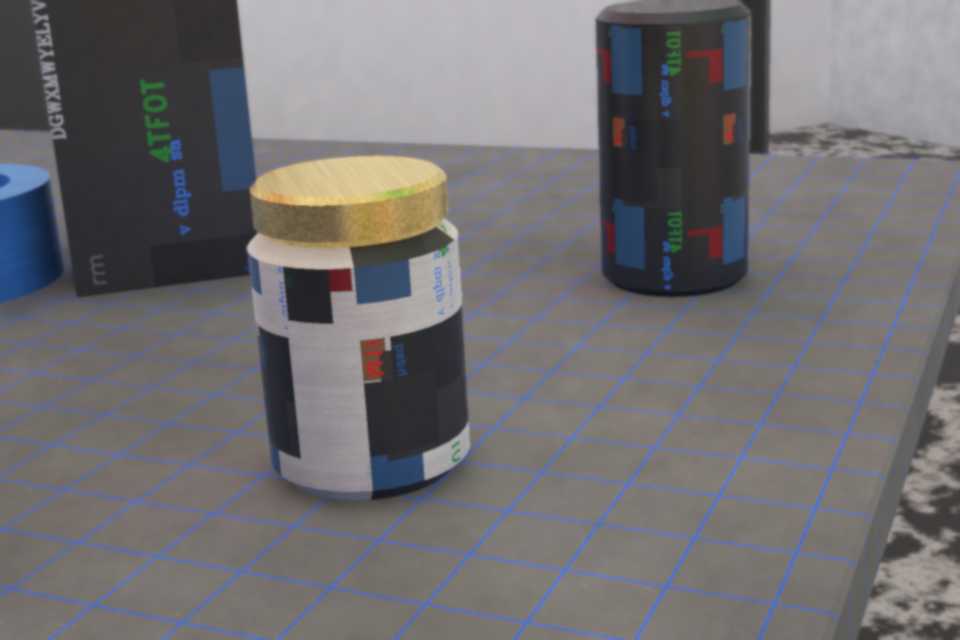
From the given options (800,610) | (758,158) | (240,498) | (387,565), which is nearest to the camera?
(800,610)

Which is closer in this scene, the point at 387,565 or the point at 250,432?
the point at 387,565

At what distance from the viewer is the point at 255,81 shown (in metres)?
3.907

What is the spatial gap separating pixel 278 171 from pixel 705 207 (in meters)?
0.222

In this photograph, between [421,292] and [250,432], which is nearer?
[421,292]

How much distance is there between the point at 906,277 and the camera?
0.606m

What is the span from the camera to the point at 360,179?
1.339 feet

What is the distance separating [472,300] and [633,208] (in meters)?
0.082

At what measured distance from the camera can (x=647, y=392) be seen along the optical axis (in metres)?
0.492

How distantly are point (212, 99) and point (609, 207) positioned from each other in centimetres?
19.2

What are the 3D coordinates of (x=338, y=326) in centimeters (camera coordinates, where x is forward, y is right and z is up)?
(39.6, -4.1, -0.2)

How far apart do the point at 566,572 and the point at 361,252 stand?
10.7cm

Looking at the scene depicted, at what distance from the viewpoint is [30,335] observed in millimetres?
593

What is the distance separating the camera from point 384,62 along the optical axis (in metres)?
4.081

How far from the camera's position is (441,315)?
1.343ft

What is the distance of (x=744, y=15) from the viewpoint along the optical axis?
569 mm

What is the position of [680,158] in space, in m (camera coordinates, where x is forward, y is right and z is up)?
(0.573, 0.084, 0.068)
